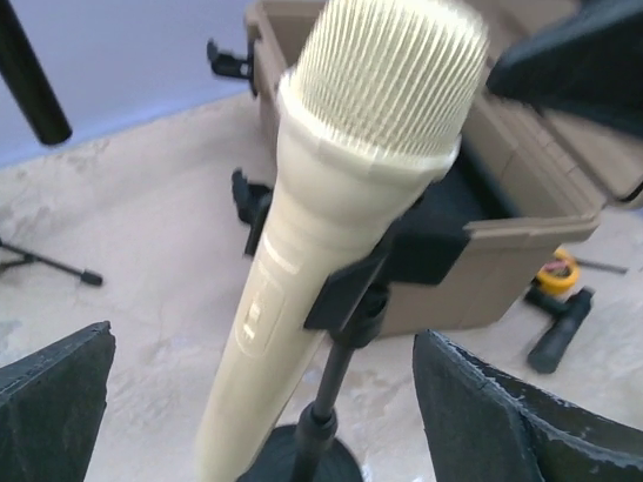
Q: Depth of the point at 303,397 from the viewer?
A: 46.8 cm.
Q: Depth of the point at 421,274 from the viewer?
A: 19.5 cm.
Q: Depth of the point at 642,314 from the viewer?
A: 60.2 cm.
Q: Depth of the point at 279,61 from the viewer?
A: 55.2 cm.
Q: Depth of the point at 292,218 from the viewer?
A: 14.3 cm.
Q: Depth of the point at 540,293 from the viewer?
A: 58.3 cm.
